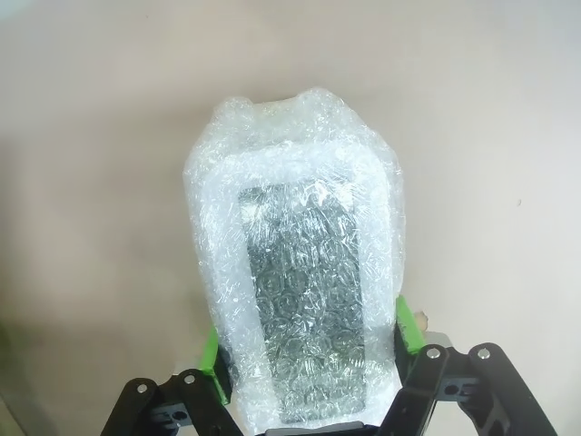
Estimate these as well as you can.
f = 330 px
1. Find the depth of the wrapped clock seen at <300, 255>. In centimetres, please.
11.8 cm or so.
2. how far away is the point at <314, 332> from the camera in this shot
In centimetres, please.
12.4 cm.
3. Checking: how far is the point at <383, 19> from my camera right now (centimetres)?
Estimated at 15.0 cm.
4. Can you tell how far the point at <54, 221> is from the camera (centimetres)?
The depth is 16.0 cm.
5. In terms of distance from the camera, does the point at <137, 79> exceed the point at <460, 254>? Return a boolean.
False
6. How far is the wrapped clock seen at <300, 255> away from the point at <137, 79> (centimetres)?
It comes to 12.4 cm.
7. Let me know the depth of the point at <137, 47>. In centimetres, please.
14.5 cm or so.
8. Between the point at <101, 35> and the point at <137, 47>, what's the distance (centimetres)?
Best guess: 2.7 cm.
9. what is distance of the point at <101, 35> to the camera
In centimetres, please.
Approximately 14.2 cm.
